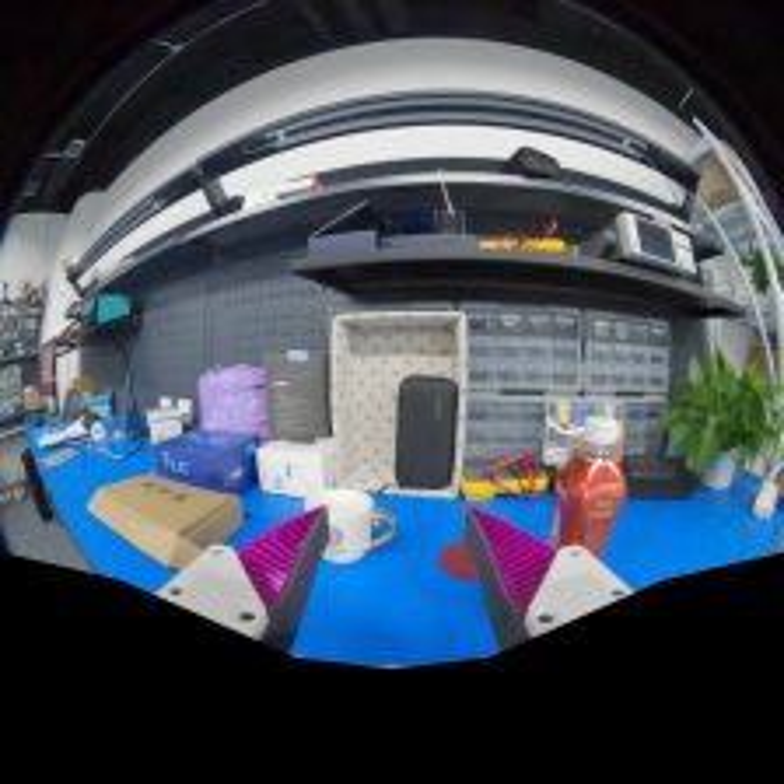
How wide is the dark case at x=425, y=428, so I know how far to open the claw in inches? A rough figure will do.
Answer:
It's about 4 inches across.
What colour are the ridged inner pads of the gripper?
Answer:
Magenta purple
Tell me which of the blue box at x=201, y=456 and the cardboard box at x=162, y=516 sits nearer to the lens.
Answer:
The nearer one is the cardboard box.
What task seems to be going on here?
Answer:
The gripper seems to be about to handle the mug or the bottle, perhaps to move it onto the red circle.
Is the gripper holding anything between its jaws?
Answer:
No, the gap between the jaws is empty.
Hey, which is nearer the camera, the blue table at x=404, y=603 or the dark case at x=425, y=428?
Answer:
The blue table, I think.
